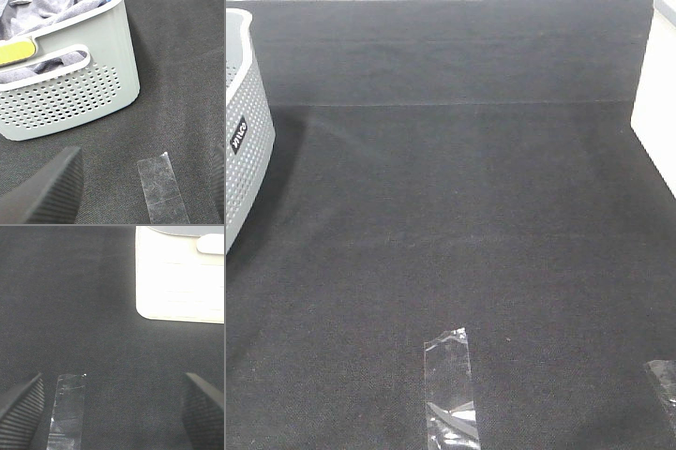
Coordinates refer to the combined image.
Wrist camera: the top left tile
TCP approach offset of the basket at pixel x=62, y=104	26 centimeters.
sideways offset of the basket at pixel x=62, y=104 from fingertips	11 centimeters to the left.
